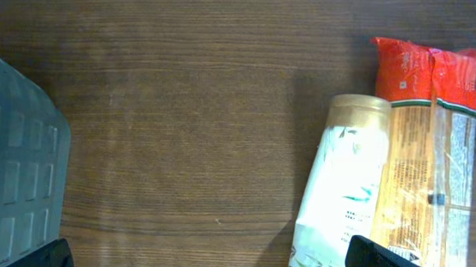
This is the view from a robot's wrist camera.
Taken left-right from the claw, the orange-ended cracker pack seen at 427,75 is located 180 millimeters to the right.
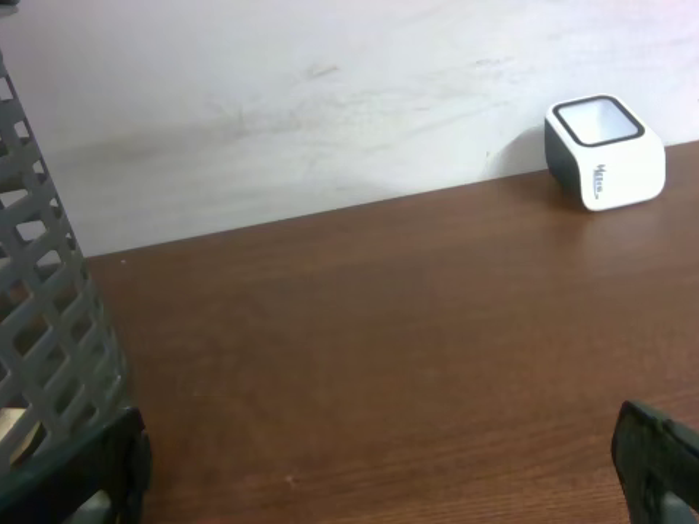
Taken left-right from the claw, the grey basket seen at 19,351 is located 220 millimeters to the left.
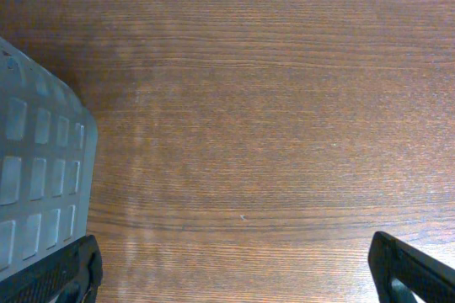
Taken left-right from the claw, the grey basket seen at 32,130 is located 127 millimeters to the left.
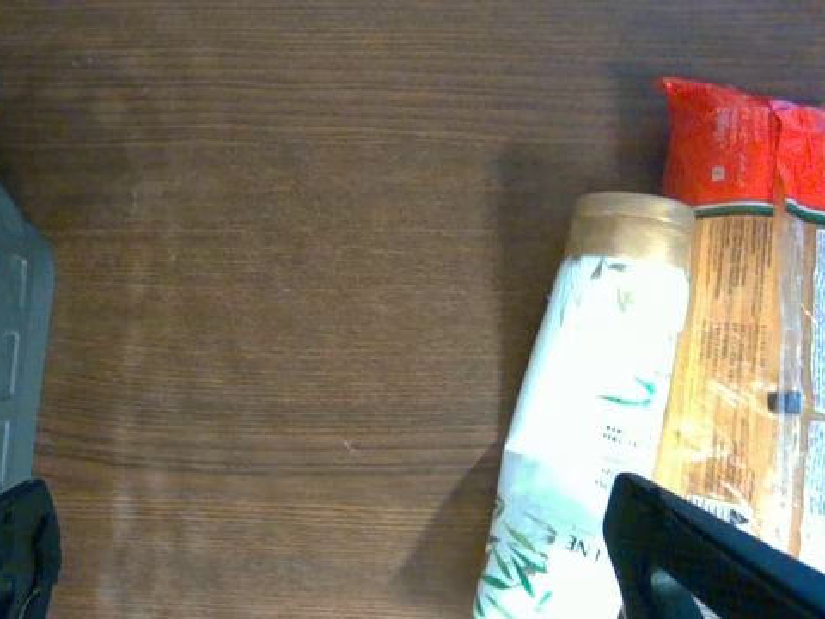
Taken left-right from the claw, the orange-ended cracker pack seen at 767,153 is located 180 millimeters to the right.
